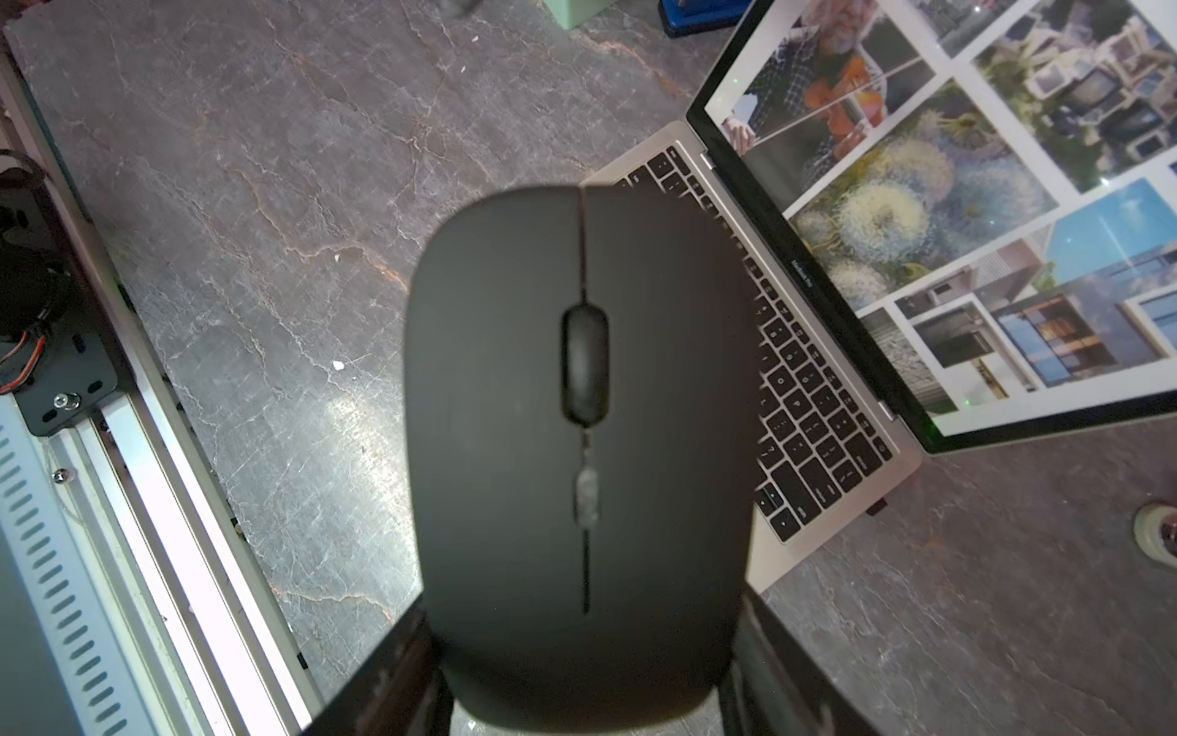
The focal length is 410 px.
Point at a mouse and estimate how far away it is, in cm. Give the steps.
Location: (582, 338)
Edge pixels: (408, 463), (755, 454)
Span in the image = sqrt((755 - 408)^2 + (463 - 454)^2) = 347 px
Actual span ≈ 5.4 cm
Distance from the camera = focal length * actual span / span in the image = 410 * 5.4 / 347 = 6.4 cm
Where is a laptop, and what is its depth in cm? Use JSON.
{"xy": [925, 157], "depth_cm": 23.0}
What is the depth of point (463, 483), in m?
0.06
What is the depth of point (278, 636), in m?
0.29
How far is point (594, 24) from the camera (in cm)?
35.8
